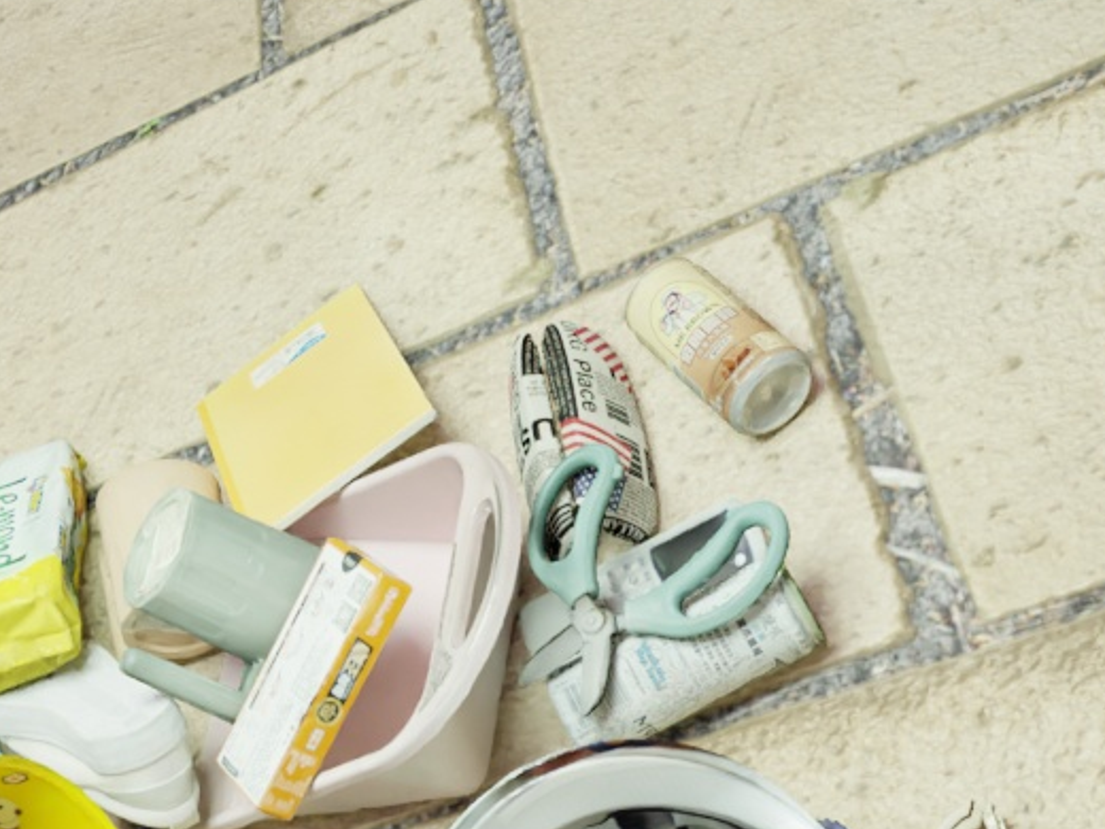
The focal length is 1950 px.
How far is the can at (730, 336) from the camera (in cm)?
115.6
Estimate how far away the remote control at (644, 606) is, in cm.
112.8
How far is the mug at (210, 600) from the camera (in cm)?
116.5
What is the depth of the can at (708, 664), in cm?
107.6
